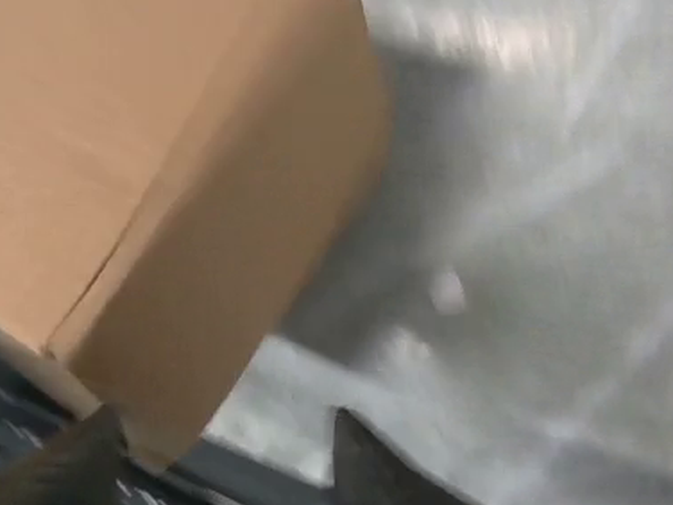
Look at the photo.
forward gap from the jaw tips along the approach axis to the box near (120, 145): 3.6 cm
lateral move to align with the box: Left 2.0 cm
